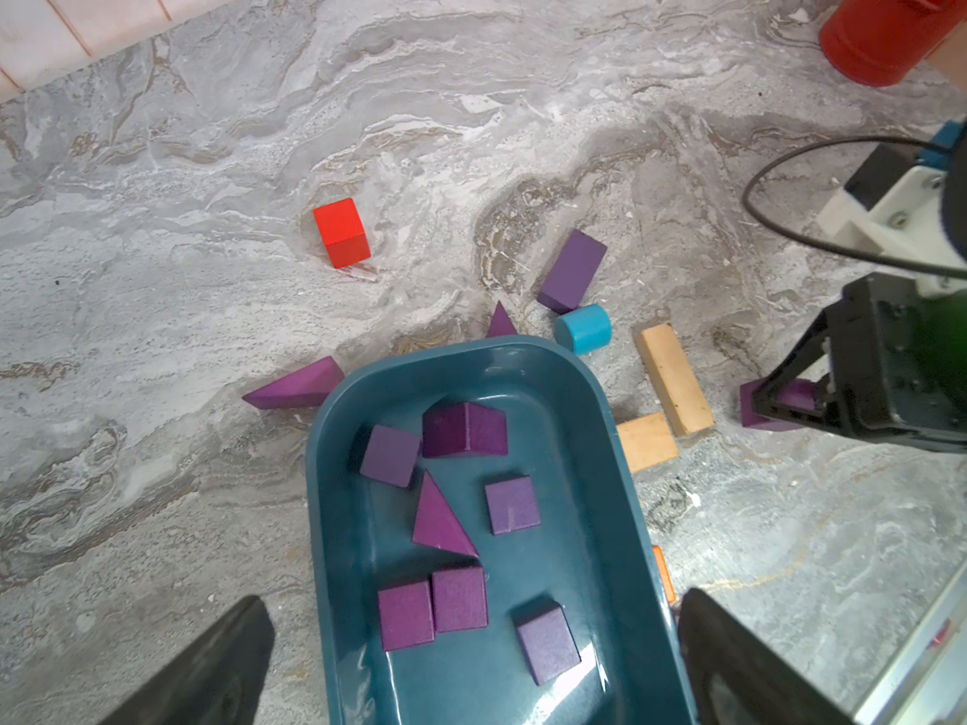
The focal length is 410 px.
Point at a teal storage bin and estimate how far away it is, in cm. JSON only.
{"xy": [457, 684], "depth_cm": 24.0}
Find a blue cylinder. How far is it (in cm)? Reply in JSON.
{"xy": [584, 326], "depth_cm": 27.7}
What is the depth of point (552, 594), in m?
0.256
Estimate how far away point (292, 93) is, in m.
0.348
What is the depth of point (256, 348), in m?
0.288
